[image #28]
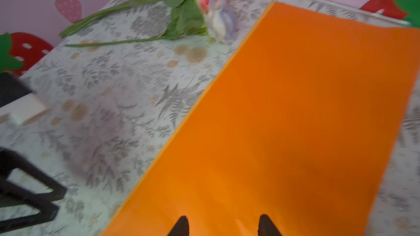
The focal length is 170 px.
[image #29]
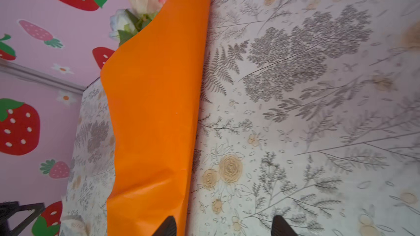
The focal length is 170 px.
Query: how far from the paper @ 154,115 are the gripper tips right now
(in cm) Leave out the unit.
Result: 24.7
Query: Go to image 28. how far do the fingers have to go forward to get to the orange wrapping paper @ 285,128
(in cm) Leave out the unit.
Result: 16.9
